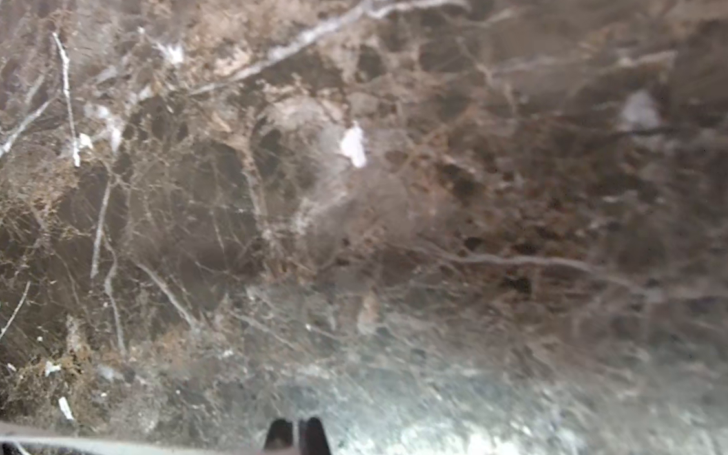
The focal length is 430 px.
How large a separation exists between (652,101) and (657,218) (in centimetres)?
2.4

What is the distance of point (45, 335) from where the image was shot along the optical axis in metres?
0.196

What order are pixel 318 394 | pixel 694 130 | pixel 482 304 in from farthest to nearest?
1. pixel 318 394
2. pixel 482 304
3. pixel 694 130

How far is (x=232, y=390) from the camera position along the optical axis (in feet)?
0.524

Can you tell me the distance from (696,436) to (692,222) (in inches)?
1.81

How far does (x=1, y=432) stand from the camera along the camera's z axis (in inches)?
8.50

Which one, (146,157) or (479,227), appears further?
(146,157)

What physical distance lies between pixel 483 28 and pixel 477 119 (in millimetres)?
21

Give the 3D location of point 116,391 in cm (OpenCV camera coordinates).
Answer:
(-11.0, 6.9, 18.3)

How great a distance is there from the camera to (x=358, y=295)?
0.450 feet

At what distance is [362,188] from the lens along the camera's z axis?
0.431 ft

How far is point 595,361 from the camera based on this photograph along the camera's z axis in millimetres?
119

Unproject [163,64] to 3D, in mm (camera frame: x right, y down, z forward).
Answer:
(-75, -57, 149)

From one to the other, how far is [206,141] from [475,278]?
0.098 m

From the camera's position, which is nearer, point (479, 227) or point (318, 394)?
point (479, 227)

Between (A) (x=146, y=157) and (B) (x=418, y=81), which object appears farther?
(A) (x=146, y=157)

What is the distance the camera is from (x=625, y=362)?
117mm

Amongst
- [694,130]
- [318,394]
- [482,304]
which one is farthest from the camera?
[318,394]

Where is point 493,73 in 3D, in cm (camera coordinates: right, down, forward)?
(3.2, -3.7, 11.5)

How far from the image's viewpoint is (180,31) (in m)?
0.144

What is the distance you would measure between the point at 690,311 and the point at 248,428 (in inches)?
5.32

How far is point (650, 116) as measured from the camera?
0.107m

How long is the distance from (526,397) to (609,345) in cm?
2.4
